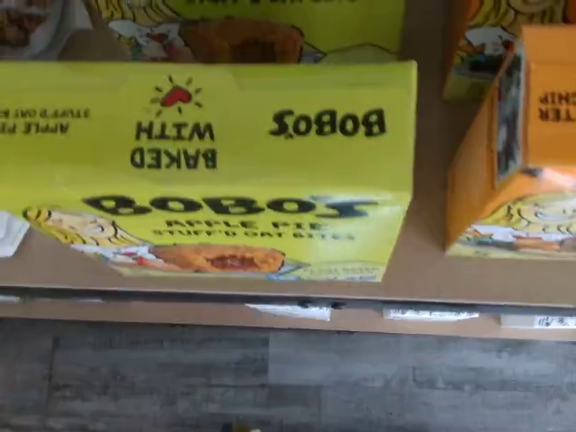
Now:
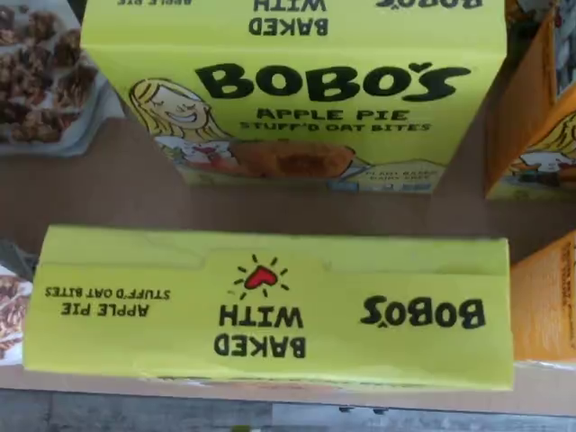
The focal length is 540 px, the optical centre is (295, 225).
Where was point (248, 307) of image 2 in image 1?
[163, 123]
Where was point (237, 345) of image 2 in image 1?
[152, 158]
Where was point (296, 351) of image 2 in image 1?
[208, 162]
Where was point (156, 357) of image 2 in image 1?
[75, 171]
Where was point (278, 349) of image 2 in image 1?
[191, 161]
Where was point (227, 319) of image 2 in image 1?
[142, 134]
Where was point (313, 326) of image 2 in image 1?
[224, 139]
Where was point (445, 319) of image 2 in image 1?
[349, 129]
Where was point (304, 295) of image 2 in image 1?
[217, 111]
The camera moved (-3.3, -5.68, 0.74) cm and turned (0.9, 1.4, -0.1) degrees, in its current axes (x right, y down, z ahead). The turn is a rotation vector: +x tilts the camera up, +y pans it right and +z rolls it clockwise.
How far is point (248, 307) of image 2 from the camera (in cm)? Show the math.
In image 1: (163, 123)
Lens distortion: small
With the camera's turn undone = (163, 123) rotated by (-0.9, -1.4, 0.1) degrees = (150, 131)
Shift in y = 131 - 307 = -176 px
Pixels from centre = 131 - 225 = -94 px
Depth = (focal length · move down - pixels from centre · move ahead) / shift = (540 · (-5.68) - (-94) · 0.74) / (-176) = (-3067.2 - (-69.56)) / (-176) = -2997.64 / (-176) = 17.0 cm
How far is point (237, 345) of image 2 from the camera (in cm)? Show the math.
In image 1: (152, 158)
Lens distortion: small
With the camera's turn undone = (152, 158) rotated by (-0.9, -1.4, 0.1) degrees = (138, 166)
Shift in y = 166 - 345 = -179 px
Pixels from centre = 166 - 225 = -59 px
Depth = (focal length · move down - pixels from centre · move ahead) / shift = (540 · (-5.68) - (-59) · 0.74) / (-179) = (-3067.2 - (-43.66)) / (-179) = -3023.54 / (-179) = 16.9 cm
